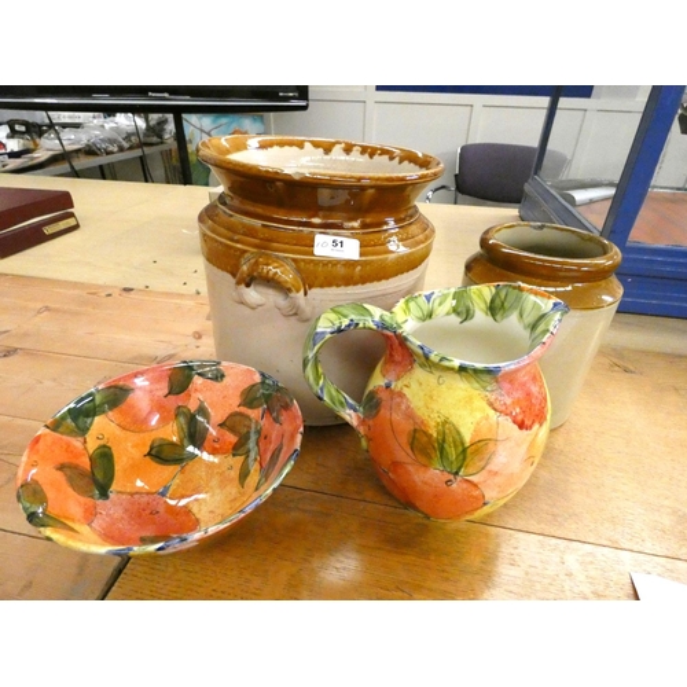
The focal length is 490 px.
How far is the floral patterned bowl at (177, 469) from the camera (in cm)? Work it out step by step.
Edge pixels: (28, 523), (291, 394)
Actual size ≈ 21.5 cm
Apparent size = √((291 − 28)² + (523 − 394)²) = 293 px
Depth = focal length × actual size / apparent size = 490 × 21.5 / 293 = 36.0 cm
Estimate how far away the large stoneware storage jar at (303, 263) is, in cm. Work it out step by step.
Edge pixels: (316, 137), (316, 426)
Actual size ≈ 21.5 cm
Apparent size = 426 − 137 = 289 px
Depth = focal length × actual size / apparent size = 490 × 21.5 / 289 = 36.5 cm
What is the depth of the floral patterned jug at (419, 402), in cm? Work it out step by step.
Edge pixels: (311, 390), (549, 392)
Actual size ≈ 14.6 cm
Apparent size = √((549 − 311)² + (392 − 390)²) = 238 px
Depth = focal length × actual size / apparent size = 490 × 14.6 / 238 = 30.1 cm
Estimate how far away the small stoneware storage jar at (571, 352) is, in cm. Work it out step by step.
Edge pixels: (552, 223), (552, 429)
Actual size ≈ 16.3 cm
Apparent size = 429 − 223 = 206 px
Depth = focal length × actual size / apparent size = 490 × 16.3 / 206 = 38.8 cm
